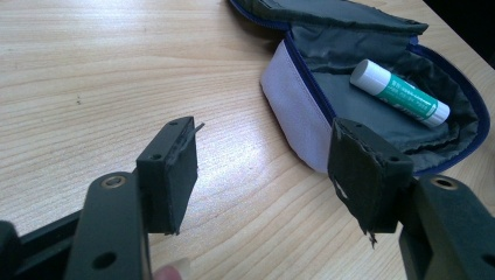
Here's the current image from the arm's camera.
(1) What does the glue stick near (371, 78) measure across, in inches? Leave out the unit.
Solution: 0.9
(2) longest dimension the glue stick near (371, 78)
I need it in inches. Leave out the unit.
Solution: 3.9
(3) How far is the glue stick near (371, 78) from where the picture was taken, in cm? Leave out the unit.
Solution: 23.0
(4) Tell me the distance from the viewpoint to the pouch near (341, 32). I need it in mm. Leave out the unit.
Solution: 237
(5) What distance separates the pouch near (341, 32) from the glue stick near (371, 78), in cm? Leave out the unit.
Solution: 5.3
